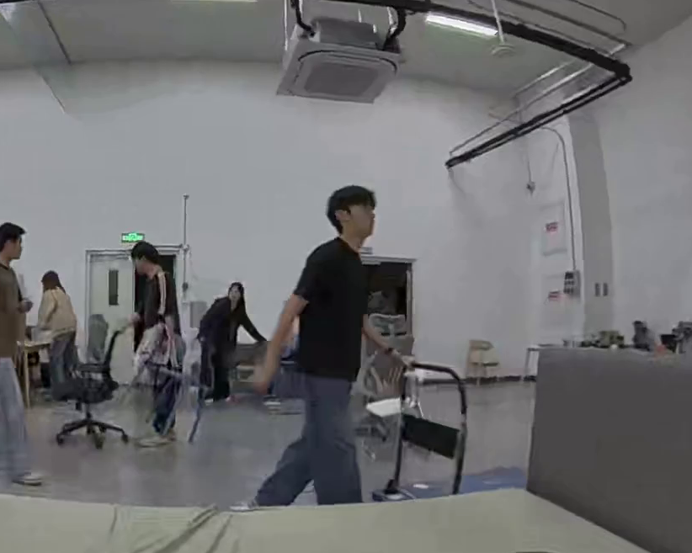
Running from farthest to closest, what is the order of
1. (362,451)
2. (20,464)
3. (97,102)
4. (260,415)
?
(97,102)
(260,415)
(362,451)
(20,464)

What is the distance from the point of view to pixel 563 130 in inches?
302.98

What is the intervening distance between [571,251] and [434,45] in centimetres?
388.0

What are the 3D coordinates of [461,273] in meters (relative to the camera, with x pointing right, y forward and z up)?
(1.977, 8.110, 0.074)

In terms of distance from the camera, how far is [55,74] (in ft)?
19.405

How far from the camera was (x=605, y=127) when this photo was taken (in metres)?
7.505

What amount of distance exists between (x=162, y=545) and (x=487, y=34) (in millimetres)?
7547

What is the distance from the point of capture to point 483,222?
327.47 inches

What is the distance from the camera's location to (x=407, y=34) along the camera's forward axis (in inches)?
265.57

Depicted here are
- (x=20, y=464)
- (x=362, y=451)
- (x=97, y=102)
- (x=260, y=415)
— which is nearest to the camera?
(x=20, y=464)

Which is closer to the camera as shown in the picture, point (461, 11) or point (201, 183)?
point (461, 11)

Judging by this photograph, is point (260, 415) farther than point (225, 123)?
No

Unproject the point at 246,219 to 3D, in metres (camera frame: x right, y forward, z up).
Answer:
(-1.496, 7.180, 0.886)

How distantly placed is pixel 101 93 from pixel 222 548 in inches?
300.06

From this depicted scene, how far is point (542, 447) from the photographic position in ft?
5.123

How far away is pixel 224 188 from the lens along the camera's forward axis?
23.387 feet

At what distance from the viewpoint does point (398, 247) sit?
25.716 ft

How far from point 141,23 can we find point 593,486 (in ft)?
24.029

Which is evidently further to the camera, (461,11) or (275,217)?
(275,217)

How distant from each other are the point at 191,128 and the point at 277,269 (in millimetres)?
2627

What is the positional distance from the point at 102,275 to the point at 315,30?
479.4cm

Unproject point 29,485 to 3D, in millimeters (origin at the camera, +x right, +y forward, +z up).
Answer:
(-1937, 2342, -1330)

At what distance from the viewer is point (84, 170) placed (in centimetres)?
650.5
